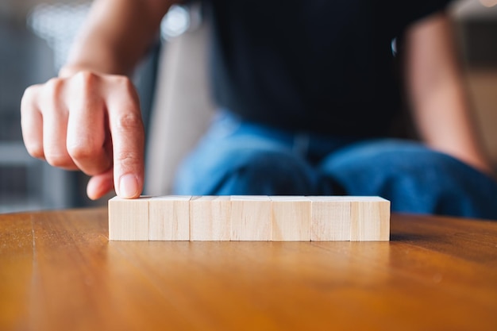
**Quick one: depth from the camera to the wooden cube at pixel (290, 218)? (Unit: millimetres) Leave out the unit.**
507

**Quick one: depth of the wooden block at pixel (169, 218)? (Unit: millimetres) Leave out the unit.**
507

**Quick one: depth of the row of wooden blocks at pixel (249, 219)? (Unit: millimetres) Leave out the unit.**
506

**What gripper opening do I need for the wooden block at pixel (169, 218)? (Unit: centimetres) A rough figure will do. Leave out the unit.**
3

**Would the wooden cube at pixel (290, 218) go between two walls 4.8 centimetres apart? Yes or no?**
yes

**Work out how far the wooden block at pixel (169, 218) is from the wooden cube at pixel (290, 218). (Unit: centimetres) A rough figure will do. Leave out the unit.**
9

